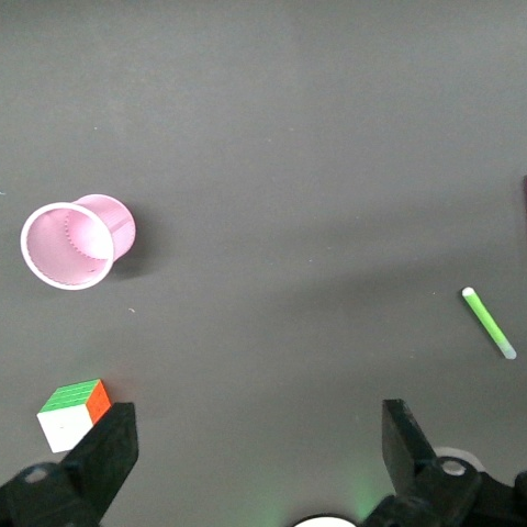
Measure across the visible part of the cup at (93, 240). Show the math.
Real size ≈ 12.0 cm
Edge pixels: (23, 256), (134, 231)
Apparent size = √((134 - 23)² + (256 - 231)²) = 114 px
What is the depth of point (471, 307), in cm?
59.0
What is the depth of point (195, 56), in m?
0.47
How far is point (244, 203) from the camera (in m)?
0.52
